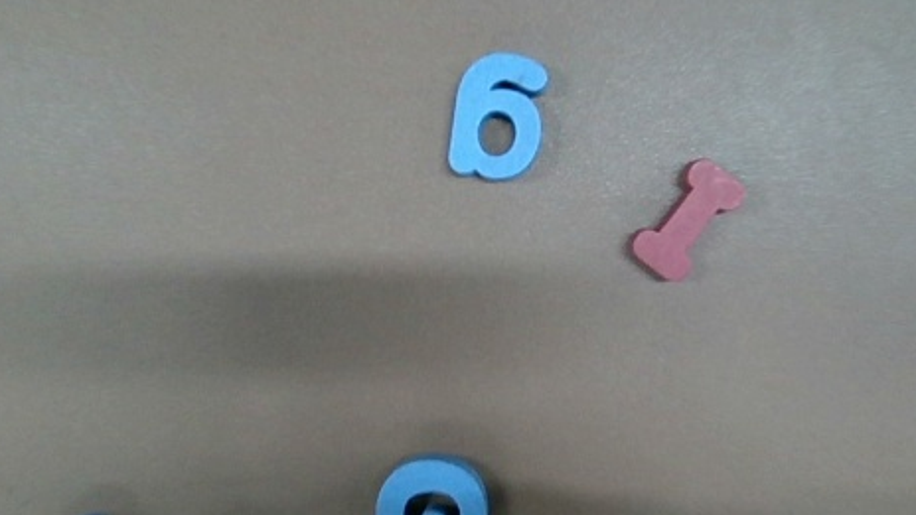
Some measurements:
is the blue digit at 500,87 thinner than 1.1 centimetres across
Answer: No
What is the longest measurement of the blue digit at 500,87 in centimeters?
Answer: 3.3 centimetres
